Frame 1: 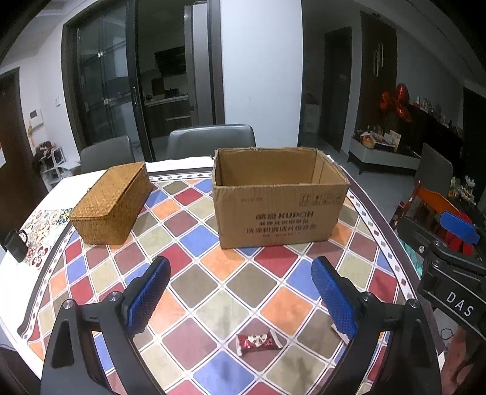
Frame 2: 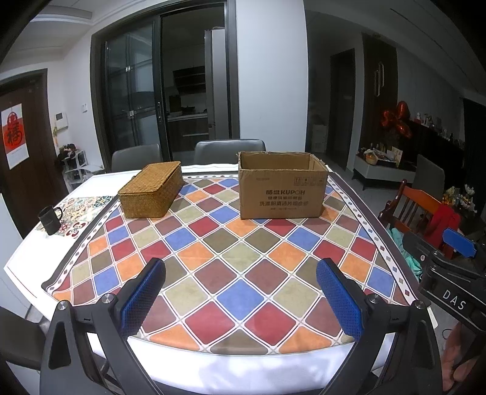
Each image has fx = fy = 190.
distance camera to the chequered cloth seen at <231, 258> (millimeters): 398
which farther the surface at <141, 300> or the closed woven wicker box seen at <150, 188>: closed woven wicker box seen at <150, 188>
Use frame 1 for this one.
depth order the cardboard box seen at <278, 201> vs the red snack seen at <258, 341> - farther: cardboard box
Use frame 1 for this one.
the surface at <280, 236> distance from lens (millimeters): 345
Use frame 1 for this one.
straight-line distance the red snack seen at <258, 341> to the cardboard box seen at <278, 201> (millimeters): 213
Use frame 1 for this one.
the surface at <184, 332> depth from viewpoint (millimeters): 234
